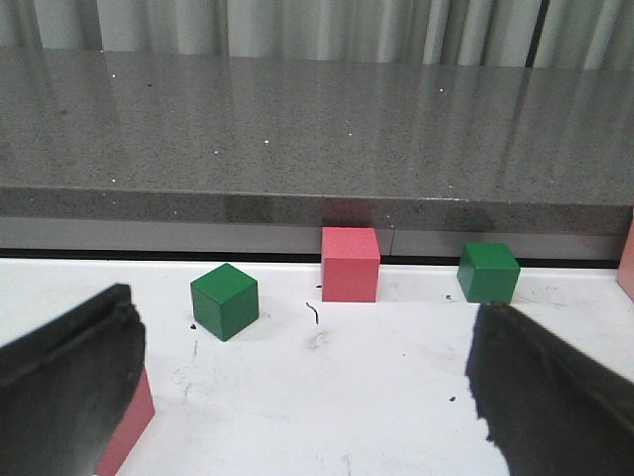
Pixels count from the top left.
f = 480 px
(1) If we want the pink block at (351, 257) and the green cube at (225, 293) less likely to touch, which way should the green cube at (225, 293) be nudged sideways in the picture, right or left?
Solution: left
(2) In the camera's image, would moving the green cube at (225, 293) straight to the right head it toward the pink block at (351, 257)?
Solution: yes
